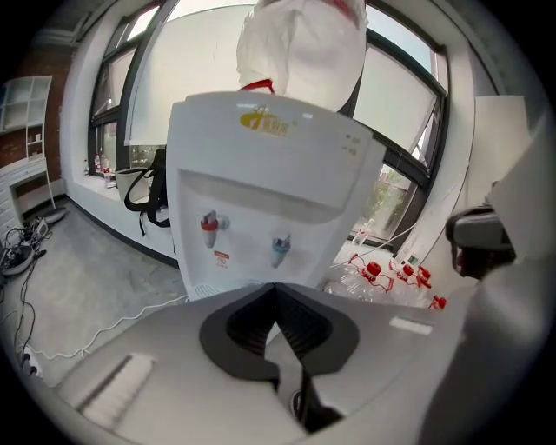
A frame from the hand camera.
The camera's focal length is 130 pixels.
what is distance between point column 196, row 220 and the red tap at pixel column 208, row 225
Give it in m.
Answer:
0.04 m.
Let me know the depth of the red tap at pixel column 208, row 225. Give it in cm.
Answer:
18 cm.
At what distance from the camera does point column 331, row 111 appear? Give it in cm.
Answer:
11 cm.
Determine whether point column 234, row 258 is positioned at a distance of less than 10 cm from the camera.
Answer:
No.
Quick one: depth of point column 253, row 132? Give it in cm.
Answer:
13 cm.
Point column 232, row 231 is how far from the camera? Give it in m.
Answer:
0.20 m.
